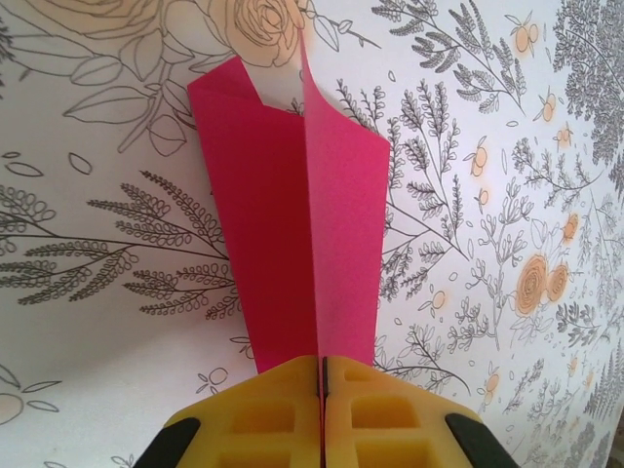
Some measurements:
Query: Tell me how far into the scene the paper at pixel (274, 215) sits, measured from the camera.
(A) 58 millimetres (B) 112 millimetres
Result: B
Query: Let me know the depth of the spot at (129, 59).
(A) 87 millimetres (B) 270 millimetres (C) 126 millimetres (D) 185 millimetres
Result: A
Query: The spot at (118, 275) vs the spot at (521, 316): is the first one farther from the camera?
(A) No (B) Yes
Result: A
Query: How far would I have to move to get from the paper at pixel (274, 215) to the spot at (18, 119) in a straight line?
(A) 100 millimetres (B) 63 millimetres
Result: B
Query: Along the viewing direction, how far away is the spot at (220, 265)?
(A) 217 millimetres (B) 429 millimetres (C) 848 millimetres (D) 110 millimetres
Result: D
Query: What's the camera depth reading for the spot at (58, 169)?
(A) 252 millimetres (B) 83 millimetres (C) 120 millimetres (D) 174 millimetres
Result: B
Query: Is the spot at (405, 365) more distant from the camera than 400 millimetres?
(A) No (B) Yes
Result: A
